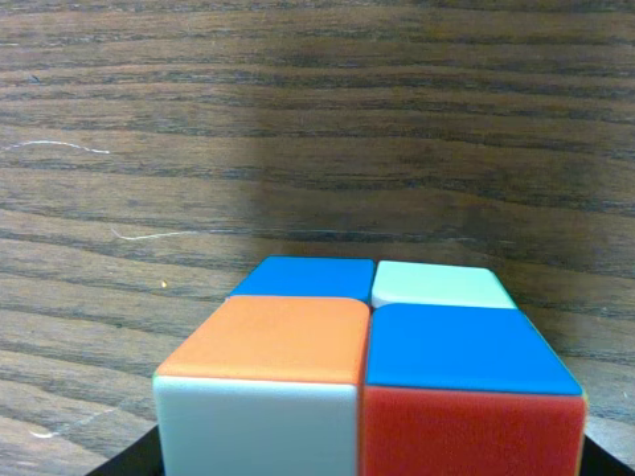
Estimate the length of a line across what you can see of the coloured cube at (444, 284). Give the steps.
Physical span ≈ 2.5 cm
Opposite edges: (373, 284), (500, 284)
Apparent span = 500 - 373 = 127 px
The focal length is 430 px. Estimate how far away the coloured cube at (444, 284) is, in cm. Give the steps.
Depth = focal length · physical span / apparent span = 430 · 2.5 / 127 = 8.5 cm
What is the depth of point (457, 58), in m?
0.086
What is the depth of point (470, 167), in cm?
9.0
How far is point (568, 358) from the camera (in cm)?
9.5
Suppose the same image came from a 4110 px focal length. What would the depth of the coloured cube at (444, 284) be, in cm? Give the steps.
Depth = focal length · physical span / apparent span = 4110 · 2.5 / 127 = 80.9 cm
